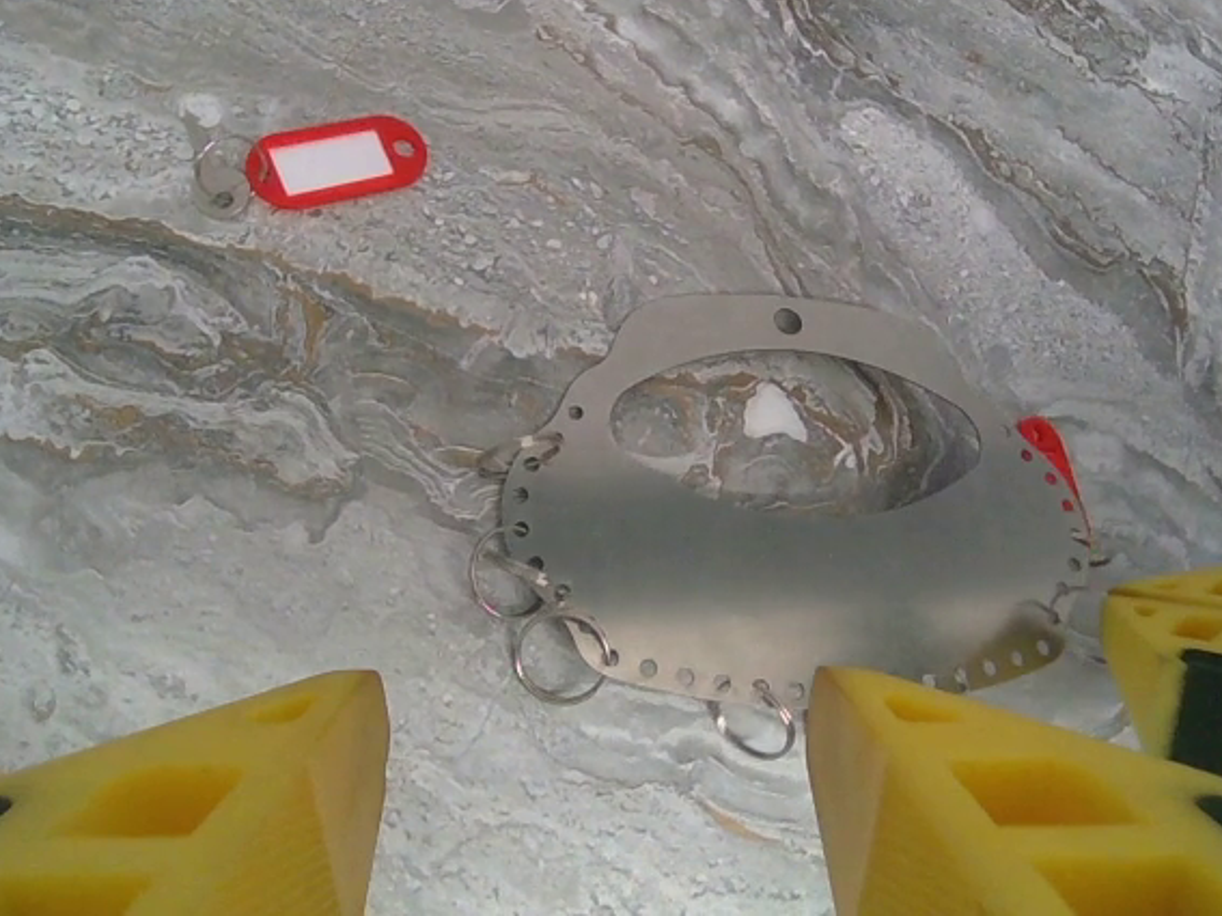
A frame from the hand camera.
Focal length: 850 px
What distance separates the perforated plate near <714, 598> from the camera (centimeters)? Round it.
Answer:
22 centimeters
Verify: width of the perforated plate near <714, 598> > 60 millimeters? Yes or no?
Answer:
yes
